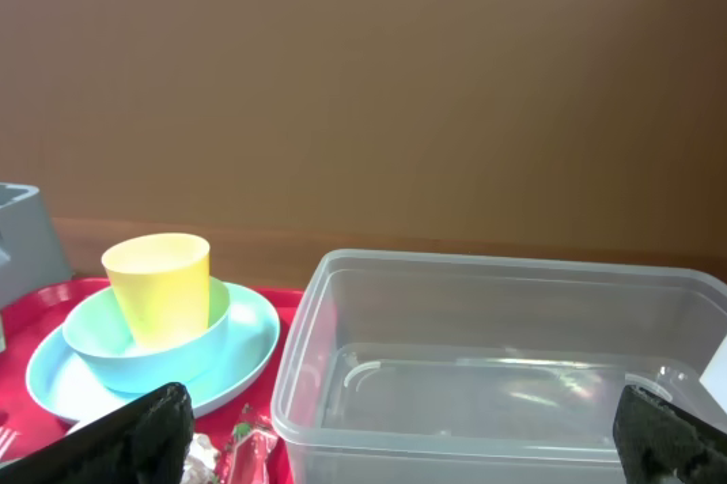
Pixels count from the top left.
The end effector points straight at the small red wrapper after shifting 10.0 cm to the left and 16.3 cm down.
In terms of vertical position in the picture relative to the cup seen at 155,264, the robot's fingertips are further down.
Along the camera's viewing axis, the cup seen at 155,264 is 33.6 cm out.
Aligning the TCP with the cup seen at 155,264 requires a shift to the left.
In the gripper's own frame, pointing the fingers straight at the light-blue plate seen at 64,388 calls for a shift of 25.1 cm to the left and 16.0 cm down.
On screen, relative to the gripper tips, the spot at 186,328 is higher.
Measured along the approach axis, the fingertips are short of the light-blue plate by 17.5 cm.
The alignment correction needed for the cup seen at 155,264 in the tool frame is 19.2 cm to the left and 8.3 cm down.
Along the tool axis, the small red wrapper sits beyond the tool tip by 14.2 cm.
